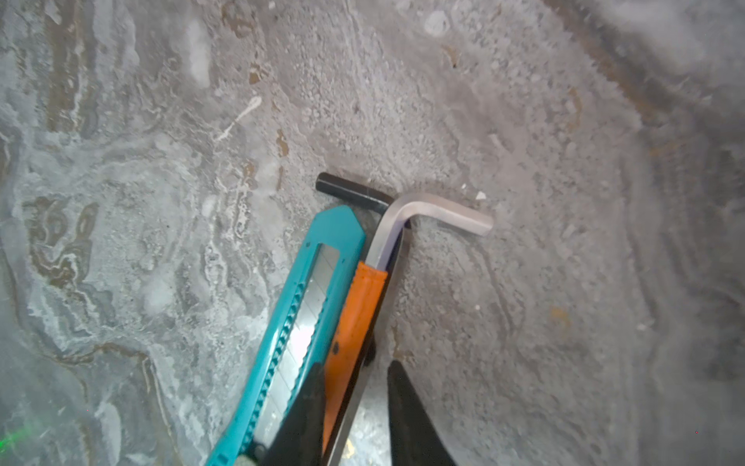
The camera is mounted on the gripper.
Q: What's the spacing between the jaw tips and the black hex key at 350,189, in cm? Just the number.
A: 6.7
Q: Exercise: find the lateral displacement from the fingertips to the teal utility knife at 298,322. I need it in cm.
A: left: 2.2
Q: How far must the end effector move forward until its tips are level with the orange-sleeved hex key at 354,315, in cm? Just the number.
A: 1.1
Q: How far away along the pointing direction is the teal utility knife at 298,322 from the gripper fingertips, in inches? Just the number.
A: 0.8
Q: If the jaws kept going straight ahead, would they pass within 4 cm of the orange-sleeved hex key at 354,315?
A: yes
